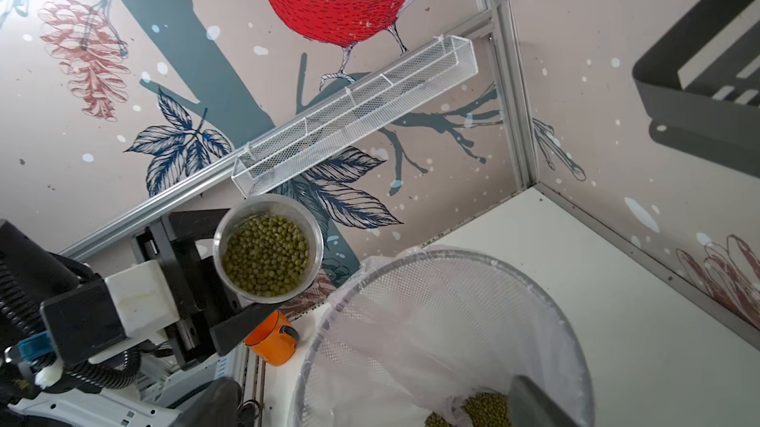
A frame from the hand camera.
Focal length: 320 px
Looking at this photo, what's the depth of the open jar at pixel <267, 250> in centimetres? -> roughly 19.2cm
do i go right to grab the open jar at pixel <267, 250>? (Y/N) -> N
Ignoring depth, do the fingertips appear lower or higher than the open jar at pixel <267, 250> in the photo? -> lower
